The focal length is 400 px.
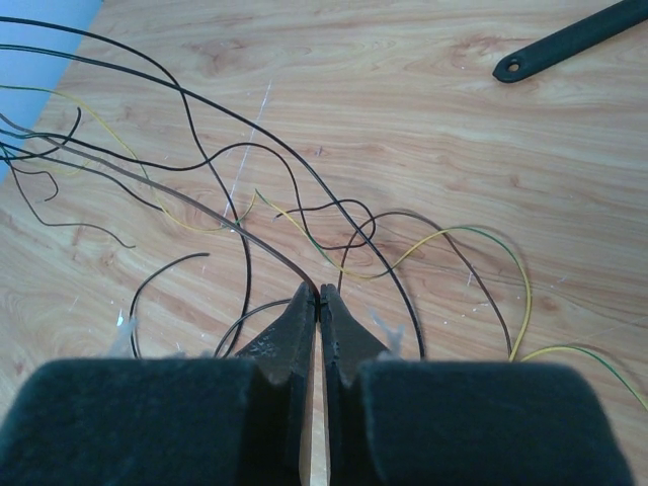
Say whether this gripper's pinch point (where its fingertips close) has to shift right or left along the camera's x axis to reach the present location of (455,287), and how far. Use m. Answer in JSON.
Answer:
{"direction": "right", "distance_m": 0.094}

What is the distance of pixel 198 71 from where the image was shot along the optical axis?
0.496 meters

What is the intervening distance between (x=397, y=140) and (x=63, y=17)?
2.508ft

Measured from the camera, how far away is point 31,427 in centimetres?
3.0

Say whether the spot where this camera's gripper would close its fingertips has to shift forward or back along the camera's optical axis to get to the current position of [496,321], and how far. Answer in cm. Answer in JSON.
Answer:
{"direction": "forward", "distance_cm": 8.9}

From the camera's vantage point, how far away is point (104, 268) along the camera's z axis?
447mm

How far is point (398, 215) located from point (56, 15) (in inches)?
31.62

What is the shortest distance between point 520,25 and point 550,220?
0.162 metres

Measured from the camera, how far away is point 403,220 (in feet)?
0.953

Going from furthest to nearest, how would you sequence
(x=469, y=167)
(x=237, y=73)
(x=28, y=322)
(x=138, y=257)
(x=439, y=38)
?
(x=28, y=322) → (x=237, y=73) → (x=138, y=257) → (x=439, y=38) → (x=469, y=167)

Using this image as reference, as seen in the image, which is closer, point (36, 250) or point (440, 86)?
point (440, 86)

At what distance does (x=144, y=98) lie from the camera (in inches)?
21.25

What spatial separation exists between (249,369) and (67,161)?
680mm

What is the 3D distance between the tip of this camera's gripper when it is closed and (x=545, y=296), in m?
0.161

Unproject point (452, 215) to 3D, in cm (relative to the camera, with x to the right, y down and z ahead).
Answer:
(9.1, -1.8, 27.4)

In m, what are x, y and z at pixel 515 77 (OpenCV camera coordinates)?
(0.140, -0.117, 0.281)

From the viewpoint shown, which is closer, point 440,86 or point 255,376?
point 255,376

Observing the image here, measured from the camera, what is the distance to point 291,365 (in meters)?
0.074

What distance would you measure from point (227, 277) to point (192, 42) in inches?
14.16

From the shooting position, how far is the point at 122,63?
61.1 cm

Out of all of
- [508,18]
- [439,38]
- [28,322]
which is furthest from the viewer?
[28,322]

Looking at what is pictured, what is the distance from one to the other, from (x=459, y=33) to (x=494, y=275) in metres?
0.208

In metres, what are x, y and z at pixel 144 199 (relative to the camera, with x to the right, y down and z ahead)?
(-0.206, -0.047, 0.456)

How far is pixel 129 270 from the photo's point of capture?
42.5 cm

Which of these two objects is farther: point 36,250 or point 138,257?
point 36,250

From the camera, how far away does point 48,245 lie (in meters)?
0.529

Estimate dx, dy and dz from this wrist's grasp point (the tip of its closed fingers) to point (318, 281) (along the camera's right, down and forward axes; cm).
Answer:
(0.4, 1.3, 15.8)
